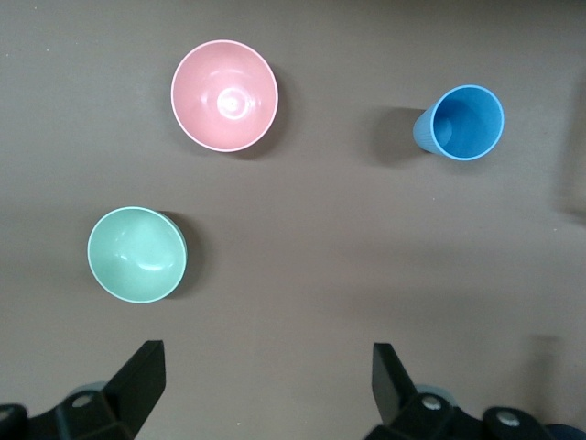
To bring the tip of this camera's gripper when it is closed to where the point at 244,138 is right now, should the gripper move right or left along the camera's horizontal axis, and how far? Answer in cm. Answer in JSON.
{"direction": "left", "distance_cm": 5.8}

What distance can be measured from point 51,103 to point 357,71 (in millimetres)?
434

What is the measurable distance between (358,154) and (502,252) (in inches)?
10.26

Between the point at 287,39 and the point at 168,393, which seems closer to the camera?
the point at 287,39

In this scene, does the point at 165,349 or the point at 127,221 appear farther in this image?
the point at 165,349

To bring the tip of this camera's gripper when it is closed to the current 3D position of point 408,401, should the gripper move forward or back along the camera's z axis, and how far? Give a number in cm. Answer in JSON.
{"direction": "back", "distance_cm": 5.6}

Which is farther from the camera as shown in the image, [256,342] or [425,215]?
[256,342]

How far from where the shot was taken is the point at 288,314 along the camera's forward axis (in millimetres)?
544

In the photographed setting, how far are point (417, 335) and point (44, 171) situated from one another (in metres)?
0.611

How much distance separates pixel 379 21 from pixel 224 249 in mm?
385

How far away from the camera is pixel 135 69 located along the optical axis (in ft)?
1.608

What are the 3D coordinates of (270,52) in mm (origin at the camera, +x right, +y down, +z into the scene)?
(-34, -231, 484)

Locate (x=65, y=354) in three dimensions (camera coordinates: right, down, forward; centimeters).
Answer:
(-36.8, 21.3, 56.2)

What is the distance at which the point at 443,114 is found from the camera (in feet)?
1.590

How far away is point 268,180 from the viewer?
51.2cm

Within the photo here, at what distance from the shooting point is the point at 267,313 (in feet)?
1.787

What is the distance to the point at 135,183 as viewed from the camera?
1.696 feet

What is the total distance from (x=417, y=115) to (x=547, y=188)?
219mm

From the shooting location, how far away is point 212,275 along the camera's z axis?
1.762 feet

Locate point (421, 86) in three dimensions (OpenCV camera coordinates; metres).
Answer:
(0.175, -0.187, 0.488)

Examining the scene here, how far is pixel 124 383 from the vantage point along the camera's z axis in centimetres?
11.6

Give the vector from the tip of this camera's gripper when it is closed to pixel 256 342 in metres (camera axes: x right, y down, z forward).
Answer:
(-0.049, 0.129, 0.389)

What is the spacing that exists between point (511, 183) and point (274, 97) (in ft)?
1.177

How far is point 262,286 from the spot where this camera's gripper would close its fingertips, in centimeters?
37.8

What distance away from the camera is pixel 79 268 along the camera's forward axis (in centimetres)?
53.9
